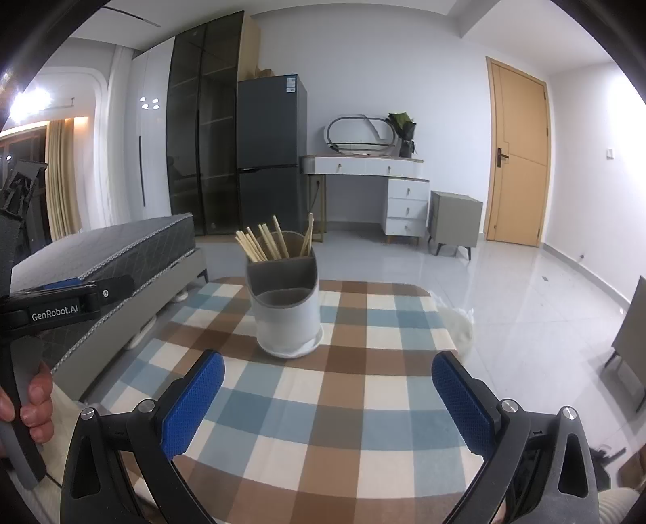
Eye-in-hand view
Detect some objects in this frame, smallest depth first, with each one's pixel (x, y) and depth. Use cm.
white utensil holder: [283, 293]; 36.0 cm
dark gray refrigerator: [271, 126]; 157.2 cm
gray nightstand: [455, 219]; 165.4 cm
black flower bouquet: [404, 126]; 180.2 cm

